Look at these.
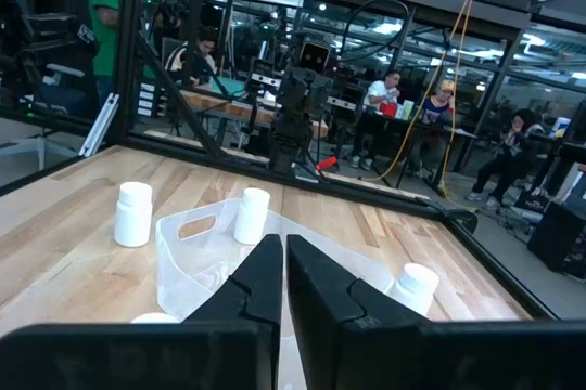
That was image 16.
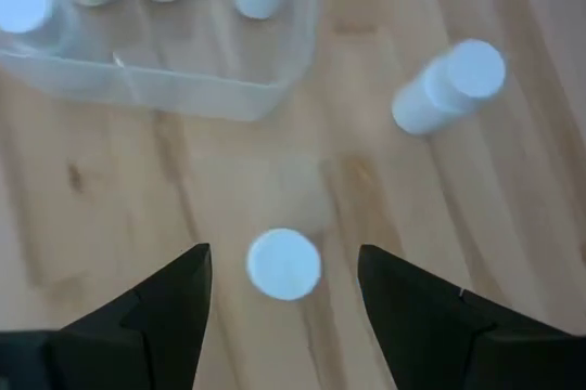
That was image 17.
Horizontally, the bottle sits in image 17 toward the right.
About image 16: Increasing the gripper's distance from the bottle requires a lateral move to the right.
